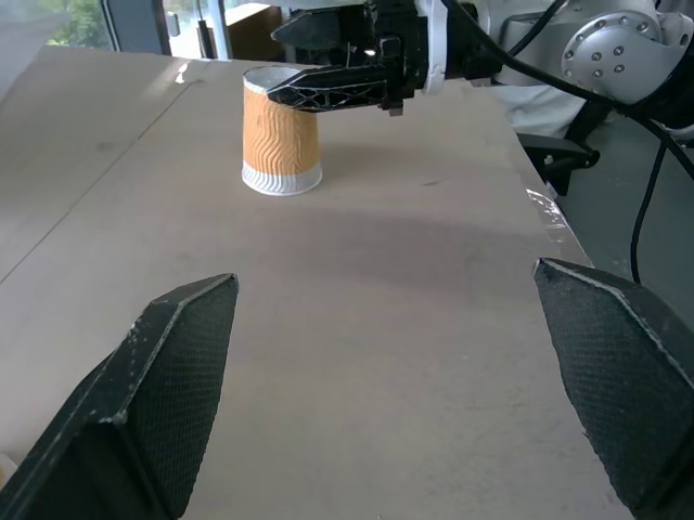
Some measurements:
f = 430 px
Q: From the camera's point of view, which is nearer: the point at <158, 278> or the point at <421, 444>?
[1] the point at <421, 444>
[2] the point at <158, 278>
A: [1]
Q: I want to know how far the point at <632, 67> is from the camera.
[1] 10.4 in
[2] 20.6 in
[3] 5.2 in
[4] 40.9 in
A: [1]
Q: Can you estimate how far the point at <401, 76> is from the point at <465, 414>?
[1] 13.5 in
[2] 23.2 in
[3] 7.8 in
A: [3]
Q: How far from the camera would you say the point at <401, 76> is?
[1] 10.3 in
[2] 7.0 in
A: [1]
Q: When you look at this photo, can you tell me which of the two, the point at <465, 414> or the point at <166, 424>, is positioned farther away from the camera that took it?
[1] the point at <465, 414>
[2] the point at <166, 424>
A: [1]
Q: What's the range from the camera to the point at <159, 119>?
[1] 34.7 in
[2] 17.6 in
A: [2]
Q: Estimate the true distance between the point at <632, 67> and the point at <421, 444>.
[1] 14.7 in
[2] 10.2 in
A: [2]
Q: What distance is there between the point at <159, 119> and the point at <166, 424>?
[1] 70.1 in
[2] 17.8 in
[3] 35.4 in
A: [2]
